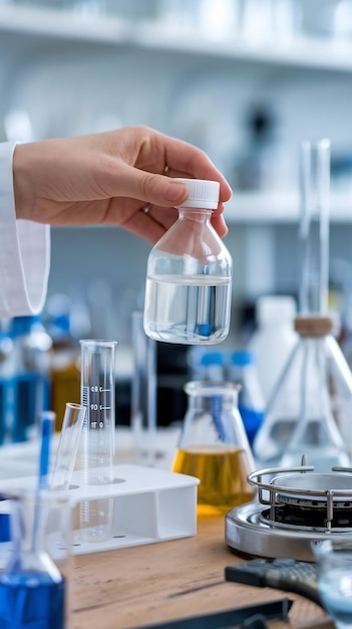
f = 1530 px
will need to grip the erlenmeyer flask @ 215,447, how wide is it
roughly 5.3 centimetres
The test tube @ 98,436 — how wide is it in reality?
Approximately 2.2 centimetres.
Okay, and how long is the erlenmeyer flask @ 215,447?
Roughly 9.7 centimetres.
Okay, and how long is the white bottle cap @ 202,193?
I make the white bottle cap @ 202,193 about 3.0 centimetres.
